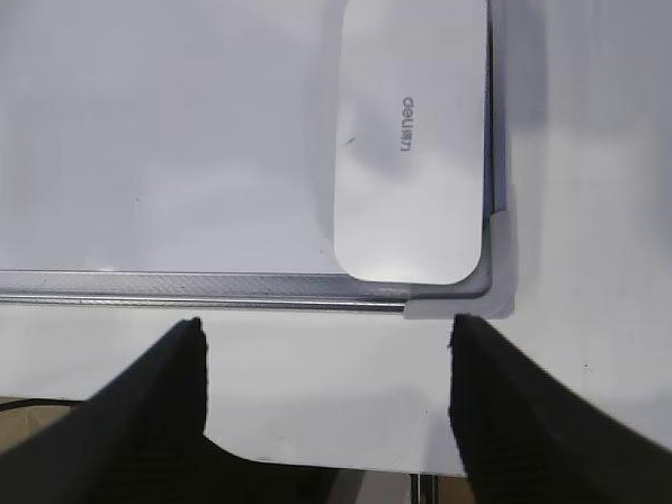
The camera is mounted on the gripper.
Q: Which is farther out, the spot at (294, 335) or the spot at (188, 450)?
A: The spot at (294, 335)
Q: I'd like to know the distance between the spot at (426, 390) and the spot at (361, 369). Give it in m. Round it.
A: 0.03 m
Q: I want to know how far the spot at (188, 450) is from the spot at (145, 280). Give it in m. Round it.
A: 0.19 m
Q: How distant is the spot at (20, 341) from the spot at (294, 335), in m? Round it.
A: 0.15 m
Q: What distance is the spot at (20, 341) from the camera at, in m? Round it.
A: 0.30 m
Q: So how far away from us is the spot at (426, 390) in this picture, in m? Round it.
A: 0.26 m
